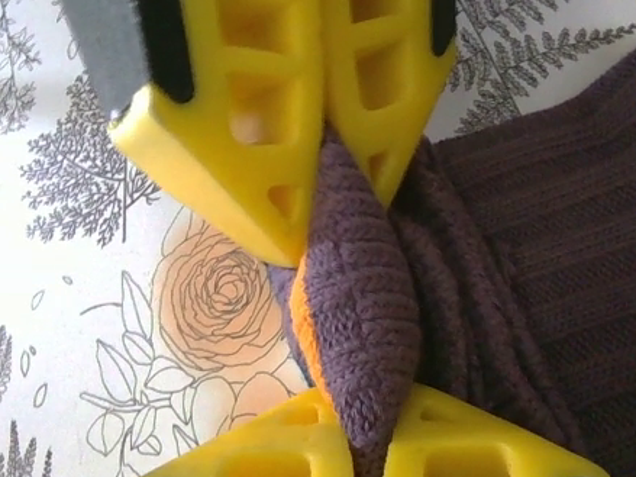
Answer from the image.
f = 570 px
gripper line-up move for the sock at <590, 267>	Right by 4.2 cm; up by 1.6 cm.
